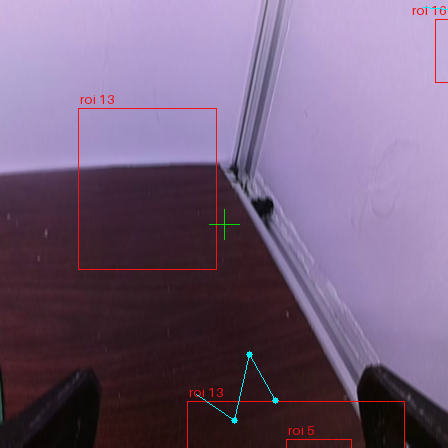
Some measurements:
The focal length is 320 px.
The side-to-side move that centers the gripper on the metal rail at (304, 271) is 0.086 m right.
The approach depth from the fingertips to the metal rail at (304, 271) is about 0.227 m.
